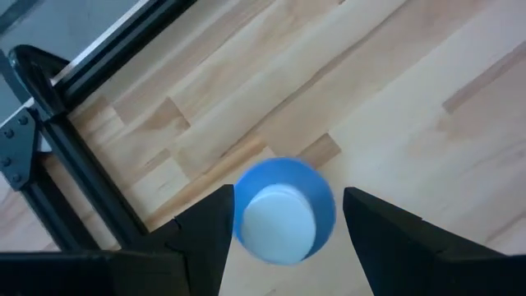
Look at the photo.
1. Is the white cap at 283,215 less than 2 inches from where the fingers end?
Yes
